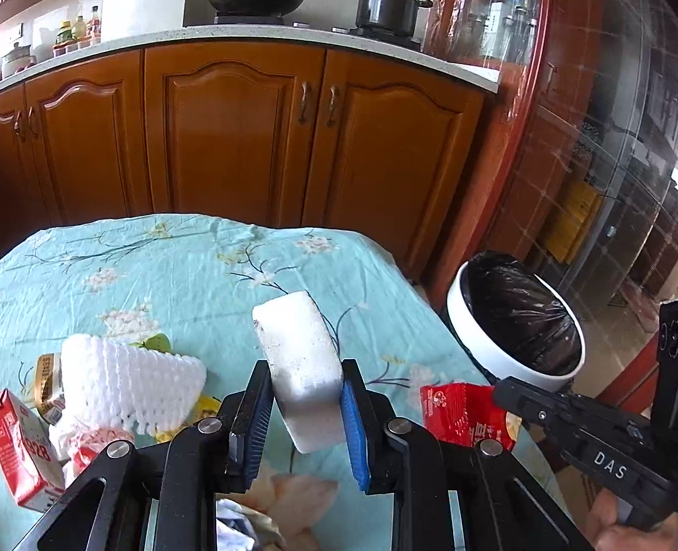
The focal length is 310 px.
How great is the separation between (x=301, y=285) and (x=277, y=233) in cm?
17.7

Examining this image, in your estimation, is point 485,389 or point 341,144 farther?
point 341,144

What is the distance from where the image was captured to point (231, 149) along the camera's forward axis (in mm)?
721

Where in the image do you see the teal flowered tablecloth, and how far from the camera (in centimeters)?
[178, 272], 30.1 centimeters

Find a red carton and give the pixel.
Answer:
(20, 450)

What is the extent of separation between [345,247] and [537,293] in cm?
28.0

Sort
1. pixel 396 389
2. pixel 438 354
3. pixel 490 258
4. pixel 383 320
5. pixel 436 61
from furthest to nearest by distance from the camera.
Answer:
pixel 436 61
pixel 490 258
pixel 383 320
pixel 438 354
pixel 396 389

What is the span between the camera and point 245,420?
0.08 meters

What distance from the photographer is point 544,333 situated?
0.37m

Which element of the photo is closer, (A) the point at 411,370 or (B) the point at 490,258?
(A) the point at 411,370

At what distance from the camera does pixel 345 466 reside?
0.606 feet

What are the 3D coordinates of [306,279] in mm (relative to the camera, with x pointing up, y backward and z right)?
(-4, -331, -35)

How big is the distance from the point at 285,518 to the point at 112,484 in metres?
0.15

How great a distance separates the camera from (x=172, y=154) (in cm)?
69.6

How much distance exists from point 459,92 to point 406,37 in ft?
0.93

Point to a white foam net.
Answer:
(128, 387)

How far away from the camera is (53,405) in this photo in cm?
12.7

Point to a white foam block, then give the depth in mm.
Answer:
(301, 365), 108 mm

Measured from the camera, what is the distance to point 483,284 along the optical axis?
15.76 inches

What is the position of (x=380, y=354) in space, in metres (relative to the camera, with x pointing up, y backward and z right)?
(-0.071, -0.271, 0.039)

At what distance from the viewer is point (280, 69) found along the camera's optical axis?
60.8 centimetres
